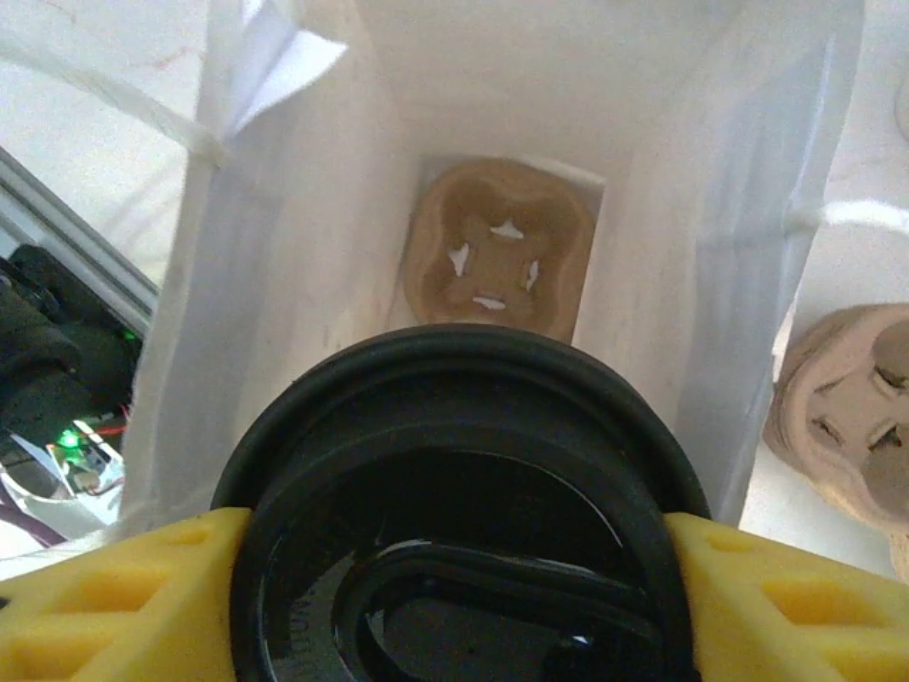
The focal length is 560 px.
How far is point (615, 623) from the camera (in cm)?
7.7
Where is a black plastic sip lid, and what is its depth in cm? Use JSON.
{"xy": [459, 489], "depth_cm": 7.9}
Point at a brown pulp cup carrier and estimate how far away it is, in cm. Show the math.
Location: (838, 425)
Edges: (836, 313), (836, 505)
Span in the image = 505 - 313 = 192 px
Actual span ≈ 10.2 cm
Distance = focal length * actual span / span in the image = 560 * 10.2 / 192 = 29.8 cm
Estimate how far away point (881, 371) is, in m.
0.314
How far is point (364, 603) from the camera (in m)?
0.080
